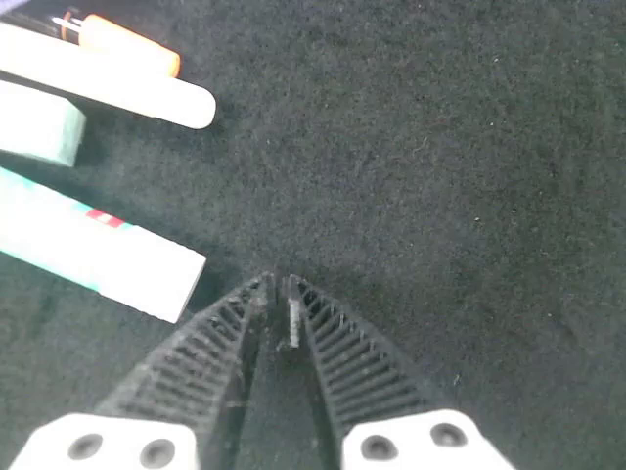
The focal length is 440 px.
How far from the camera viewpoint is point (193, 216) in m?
0.14

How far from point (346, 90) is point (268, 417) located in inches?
4.37

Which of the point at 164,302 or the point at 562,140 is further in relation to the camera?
the point at 562,140

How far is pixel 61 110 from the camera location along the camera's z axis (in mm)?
127

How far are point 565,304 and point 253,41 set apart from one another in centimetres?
14.0

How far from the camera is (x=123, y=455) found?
7.0cm

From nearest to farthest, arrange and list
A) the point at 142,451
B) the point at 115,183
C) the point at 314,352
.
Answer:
the point at 142,451 → the point at 314,352 → the point at 115,183

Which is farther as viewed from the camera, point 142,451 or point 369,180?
point 369,180

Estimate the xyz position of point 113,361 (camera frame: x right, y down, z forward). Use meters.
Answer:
(-0.060, 0.041, 0.137)

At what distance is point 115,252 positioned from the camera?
11.9cm

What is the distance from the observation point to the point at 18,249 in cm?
12.0

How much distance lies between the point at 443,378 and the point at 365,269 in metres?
0.05

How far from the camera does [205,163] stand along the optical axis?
0.468 feet

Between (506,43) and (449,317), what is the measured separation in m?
0.10

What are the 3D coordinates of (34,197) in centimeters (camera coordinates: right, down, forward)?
(-7.4, -0.9, 12.0)

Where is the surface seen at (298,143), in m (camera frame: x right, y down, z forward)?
(-0.003, -0.029, 0.147)

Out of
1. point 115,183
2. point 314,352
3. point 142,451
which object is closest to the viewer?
point 142,451

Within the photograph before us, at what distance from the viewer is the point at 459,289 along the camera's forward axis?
5.97 inches

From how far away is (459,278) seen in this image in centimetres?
15.2

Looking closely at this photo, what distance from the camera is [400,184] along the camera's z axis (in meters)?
0.15

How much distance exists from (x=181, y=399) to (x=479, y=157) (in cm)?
12.3

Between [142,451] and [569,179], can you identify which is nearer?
[142,451]

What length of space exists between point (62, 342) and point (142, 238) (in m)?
0.05
